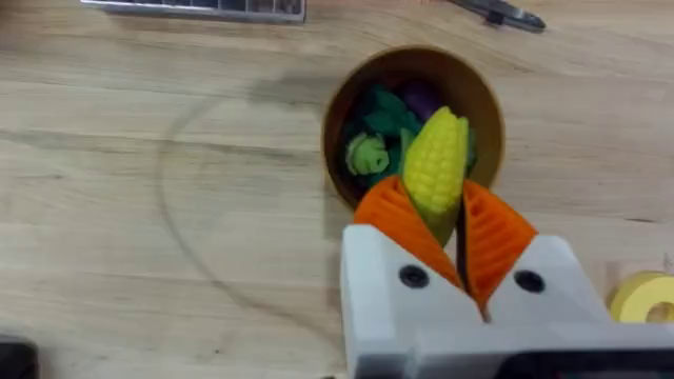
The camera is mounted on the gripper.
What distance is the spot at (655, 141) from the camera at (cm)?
39.4 centimetres
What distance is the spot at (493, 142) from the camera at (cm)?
31.0 centimetres
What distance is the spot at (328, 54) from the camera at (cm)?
39.0 centimetres
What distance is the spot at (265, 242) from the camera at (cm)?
38.3 centimetres
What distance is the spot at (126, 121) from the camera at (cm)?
38.4 centimetres
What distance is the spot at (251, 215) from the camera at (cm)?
38.4 centimetres
